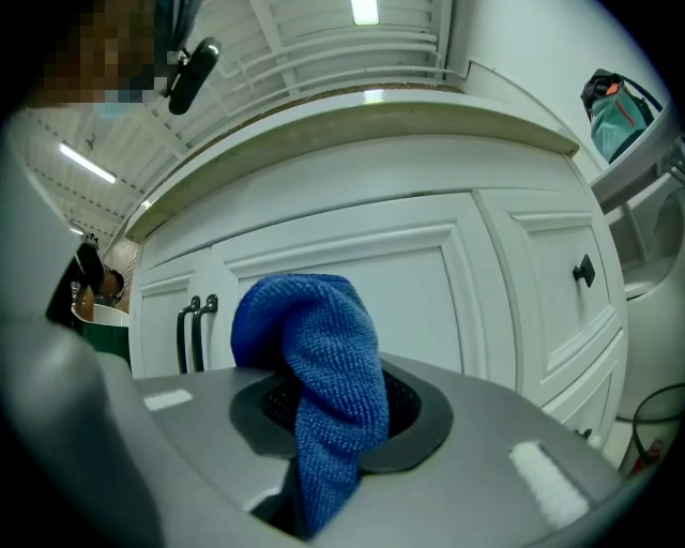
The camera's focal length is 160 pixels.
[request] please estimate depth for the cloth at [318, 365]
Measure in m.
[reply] About 0.06 metres from the camera.
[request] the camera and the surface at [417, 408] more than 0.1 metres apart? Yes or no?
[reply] no
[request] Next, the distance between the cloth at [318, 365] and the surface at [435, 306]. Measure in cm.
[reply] Around 10 centimetres.
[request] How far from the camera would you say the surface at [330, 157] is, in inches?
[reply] Depth: 6 inches.
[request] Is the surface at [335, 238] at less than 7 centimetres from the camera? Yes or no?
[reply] no
